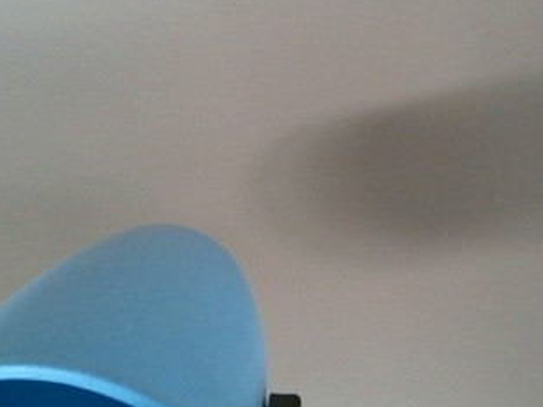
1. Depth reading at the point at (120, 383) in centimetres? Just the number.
11.6
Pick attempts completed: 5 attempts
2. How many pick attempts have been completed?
5 attempts
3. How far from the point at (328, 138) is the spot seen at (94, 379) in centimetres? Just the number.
20.0
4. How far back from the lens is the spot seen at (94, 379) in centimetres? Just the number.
11.5
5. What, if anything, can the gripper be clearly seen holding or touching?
No gripper can be clearly seen holding or touching anything.
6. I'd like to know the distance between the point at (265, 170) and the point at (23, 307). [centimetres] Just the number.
18.0
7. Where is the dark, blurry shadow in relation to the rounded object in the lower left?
The shadow is above and to the right of the rounded object.
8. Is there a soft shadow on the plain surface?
Yes, there is.
